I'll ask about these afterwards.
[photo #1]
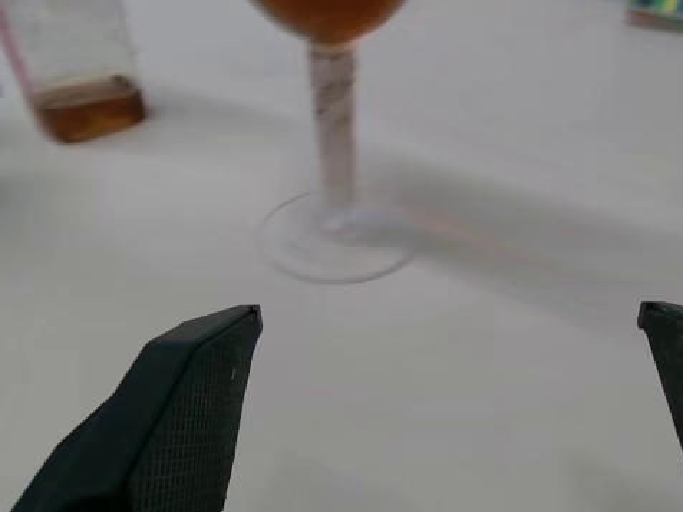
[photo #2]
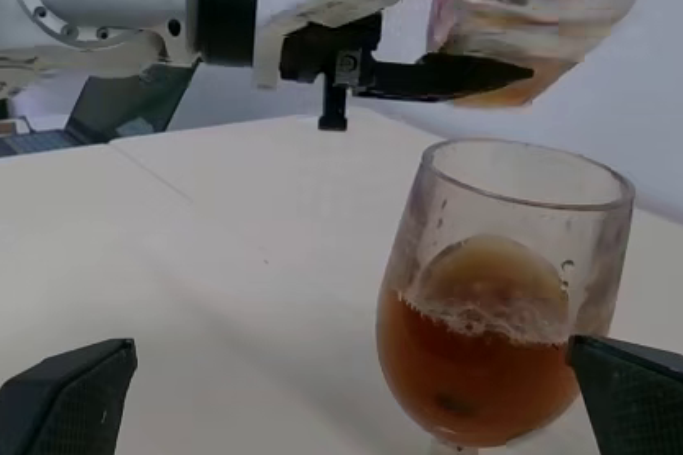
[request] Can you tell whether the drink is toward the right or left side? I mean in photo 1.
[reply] left
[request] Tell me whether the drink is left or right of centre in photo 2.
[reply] right
